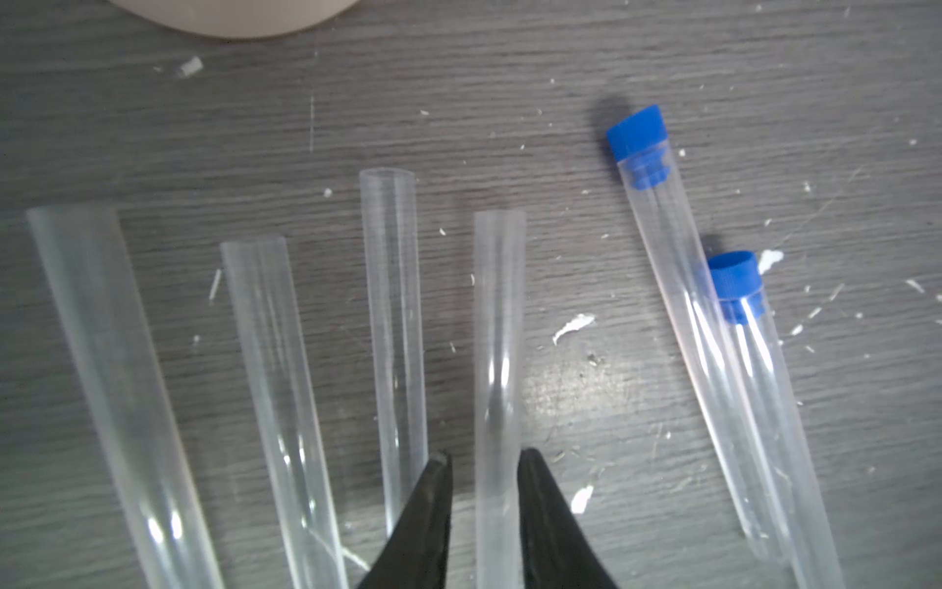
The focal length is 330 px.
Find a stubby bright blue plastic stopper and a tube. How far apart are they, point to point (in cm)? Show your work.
Stubby bright blue plastic stopper: pixel (734, 268), depth ≈ 10.4 cm
Tube: pixel (256, 262), depth ≈ 9.9 cm
Gap in the image plane ≈ 14.8 cm
Depth gap = 10.4 - 9.9 = 0.5 cm
Distance = sqrt(gap in the image plane^2 + depth gap^2) = sqrt(14.8^2 + 0.5^2) = 14.8 cm
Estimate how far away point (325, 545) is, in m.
0.111
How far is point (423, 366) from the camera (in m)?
0.109
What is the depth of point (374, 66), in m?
0.098
